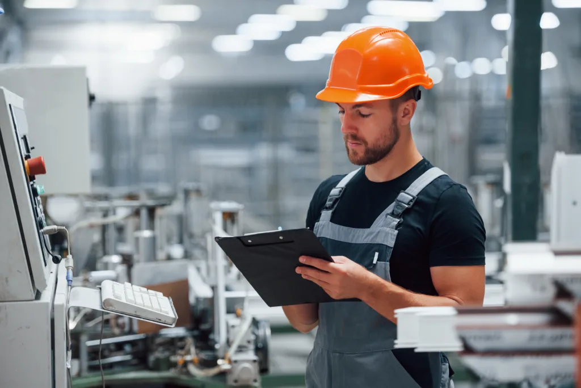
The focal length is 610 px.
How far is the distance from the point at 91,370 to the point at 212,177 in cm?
325

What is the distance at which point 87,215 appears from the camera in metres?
6.16

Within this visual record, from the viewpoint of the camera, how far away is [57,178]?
8.36ft

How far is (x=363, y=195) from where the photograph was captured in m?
1.52

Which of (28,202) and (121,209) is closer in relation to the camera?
(28,202)

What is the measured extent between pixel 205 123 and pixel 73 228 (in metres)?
3.16

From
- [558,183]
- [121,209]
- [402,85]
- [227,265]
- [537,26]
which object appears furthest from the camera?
[121,209]

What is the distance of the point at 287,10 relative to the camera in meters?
6.31

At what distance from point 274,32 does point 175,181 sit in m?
1.94

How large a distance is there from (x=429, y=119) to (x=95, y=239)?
11.8ft

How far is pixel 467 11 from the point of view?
6.42m

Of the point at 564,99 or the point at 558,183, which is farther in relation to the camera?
the point at 564,99

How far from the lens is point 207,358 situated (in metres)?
3.41

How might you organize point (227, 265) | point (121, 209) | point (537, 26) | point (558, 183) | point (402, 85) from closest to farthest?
point (402, 85) < point (558, 183) < point (537, 26) < point (227, 265) < point (121, 209)

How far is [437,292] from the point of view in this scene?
1.38 meters

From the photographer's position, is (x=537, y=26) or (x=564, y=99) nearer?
(x=537, y=26)

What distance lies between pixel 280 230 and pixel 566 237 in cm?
117

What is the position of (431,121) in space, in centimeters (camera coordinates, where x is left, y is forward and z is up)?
(-148, 638, 77)

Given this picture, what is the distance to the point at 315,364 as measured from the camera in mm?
1516

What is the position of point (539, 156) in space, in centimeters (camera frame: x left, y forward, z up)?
(-135, 328, 20)

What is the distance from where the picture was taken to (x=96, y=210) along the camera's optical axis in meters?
5.30

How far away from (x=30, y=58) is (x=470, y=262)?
628 cm

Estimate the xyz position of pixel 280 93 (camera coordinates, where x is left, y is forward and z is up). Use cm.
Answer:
(11, 654, 108)
